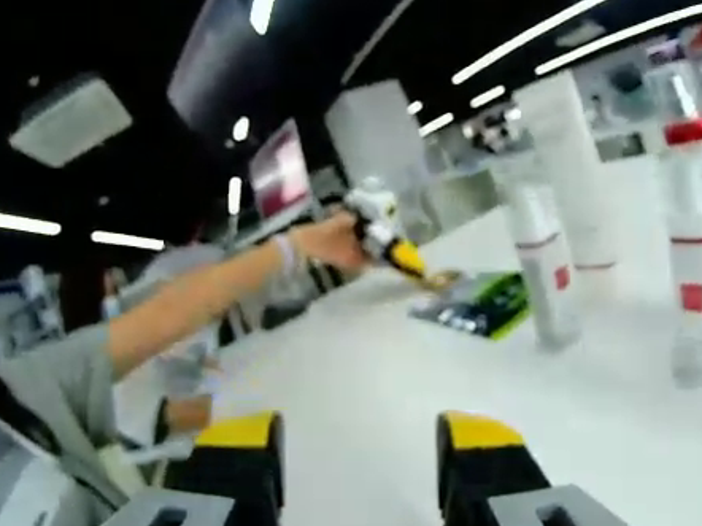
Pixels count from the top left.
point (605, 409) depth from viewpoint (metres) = 0.131
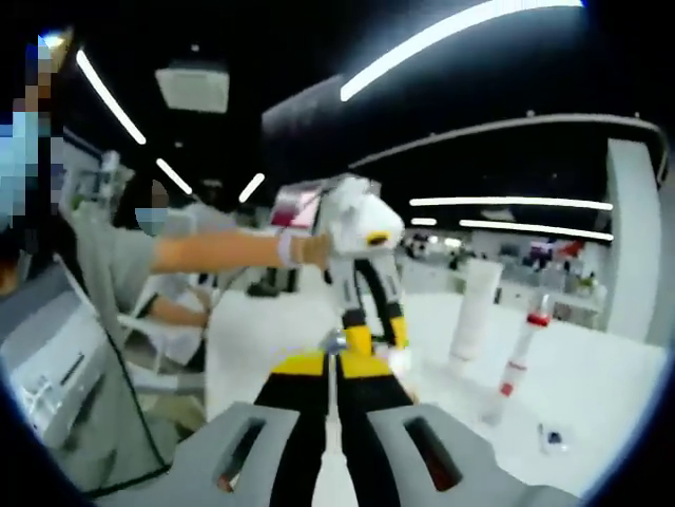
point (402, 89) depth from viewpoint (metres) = 2.159
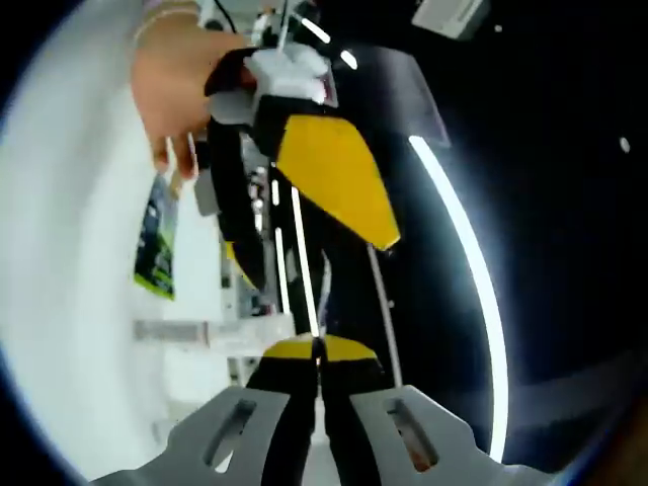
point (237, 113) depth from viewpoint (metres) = 0.095
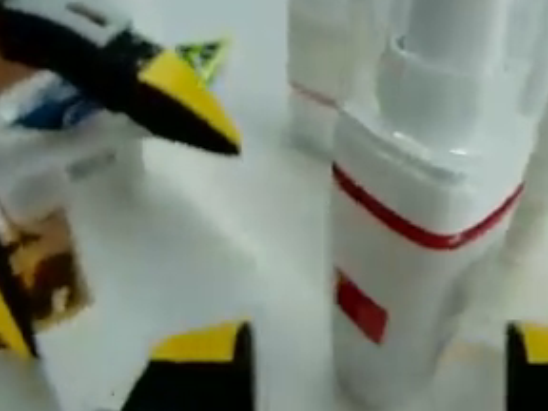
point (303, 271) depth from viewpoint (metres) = 0.164
